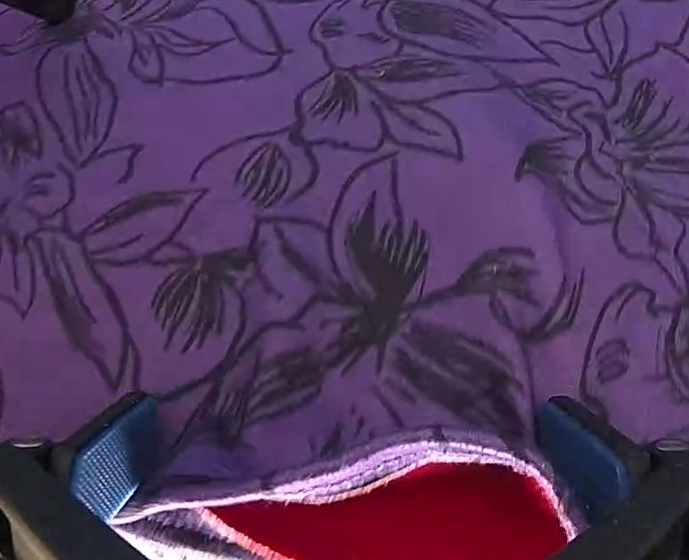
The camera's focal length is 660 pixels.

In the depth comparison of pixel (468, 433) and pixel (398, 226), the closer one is pixel (468, 433).
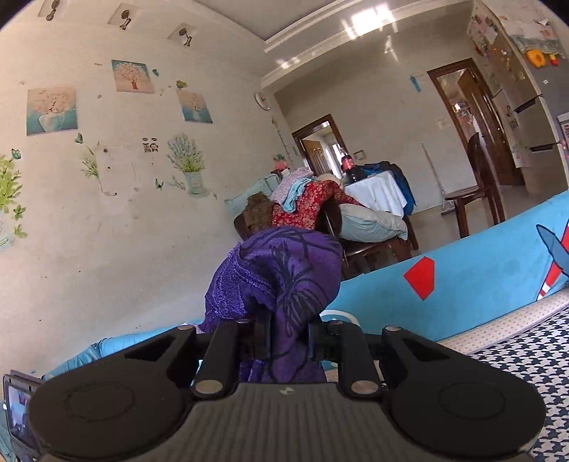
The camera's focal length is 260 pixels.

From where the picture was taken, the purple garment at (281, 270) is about 11.8 cm away.
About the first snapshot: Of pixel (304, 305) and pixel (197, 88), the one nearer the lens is pixel (304, 305).
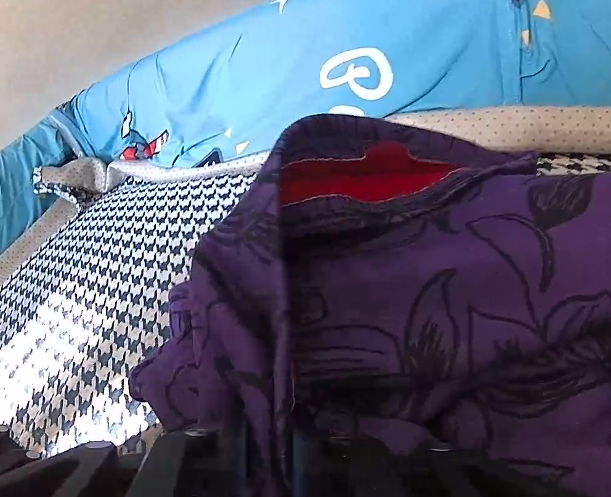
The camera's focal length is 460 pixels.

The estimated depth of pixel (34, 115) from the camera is 79.3 cm.
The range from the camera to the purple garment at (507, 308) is 15.9 cm.
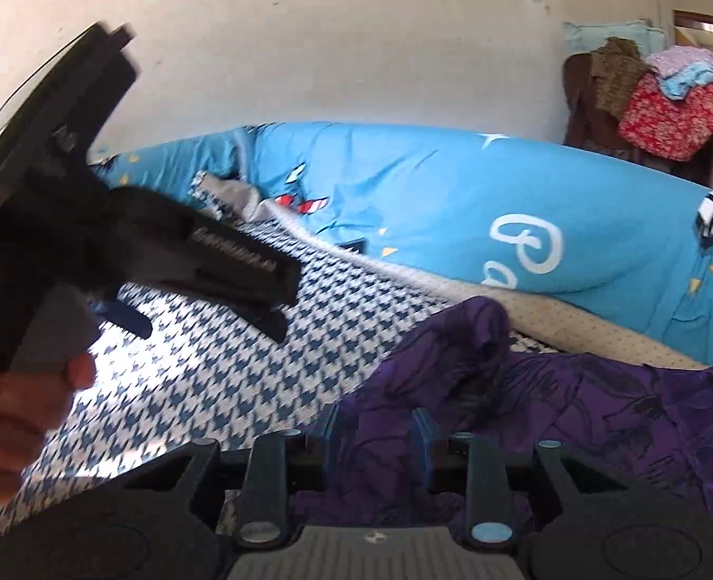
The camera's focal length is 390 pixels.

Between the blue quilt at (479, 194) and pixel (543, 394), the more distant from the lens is the blue quilt at (479, 194).
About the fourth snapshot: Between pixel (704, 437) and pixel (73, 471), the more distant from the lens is pixel (73, 471).
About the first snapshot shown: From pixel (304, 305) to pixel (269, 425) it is 3.3 cm.
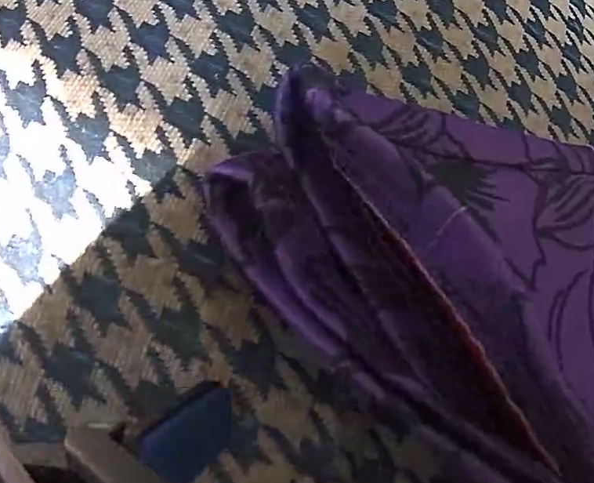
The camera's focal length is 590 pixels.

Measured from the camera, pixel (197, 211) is 17.7 cm away.
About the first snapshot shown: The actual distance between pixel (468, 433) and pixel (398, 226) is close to 6.2 cm.
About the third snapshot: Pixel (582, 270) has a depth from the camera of 15.0 cm.
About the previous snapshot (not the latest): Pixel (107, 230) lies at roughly 10.2 cm from the camera.
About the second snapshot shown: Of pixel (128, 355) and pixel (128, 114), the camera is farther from pixel (128, 114).
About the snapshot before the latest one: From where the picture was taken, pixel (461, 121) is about 110.5 cm away.
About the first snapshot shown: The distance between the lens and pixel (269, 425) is 15.9 cm.
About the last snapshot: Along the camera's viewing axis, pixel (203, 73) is 19.4 cm out.
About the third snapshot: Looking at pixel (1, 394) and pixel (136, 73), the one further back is pixel (136, 73).
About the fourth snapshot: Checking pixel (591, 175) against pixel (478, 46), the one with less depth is pixel (591, 175).
